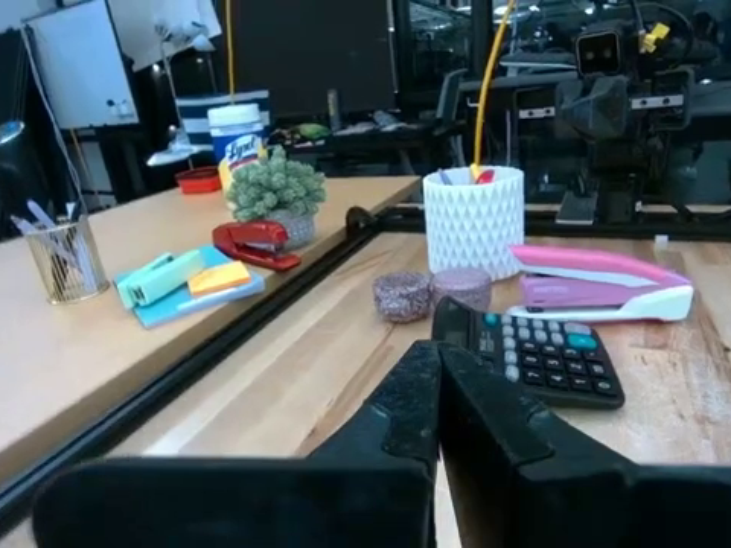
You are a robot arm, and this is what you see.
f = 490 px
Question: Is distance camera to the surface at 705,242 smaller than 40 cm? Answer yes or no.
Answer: no

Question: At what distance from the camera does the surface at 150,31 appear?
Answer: 349.6 cm or so.

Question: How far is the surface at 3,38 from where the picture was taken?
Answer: Looks like 340.1 cm.

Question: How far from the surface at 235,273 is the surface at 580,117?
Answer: I get 44.4 cm.

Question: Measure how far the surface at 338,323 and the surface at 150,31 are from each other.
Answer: My estimate is 376.8 cm.

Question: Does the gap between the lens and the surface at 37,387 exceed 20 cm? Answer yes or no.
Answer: yes

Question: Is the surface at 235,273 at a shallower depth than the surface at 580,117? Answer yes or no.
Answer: no

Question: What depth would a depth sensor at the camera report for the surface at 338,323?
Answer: 51.4 cm from the camera.

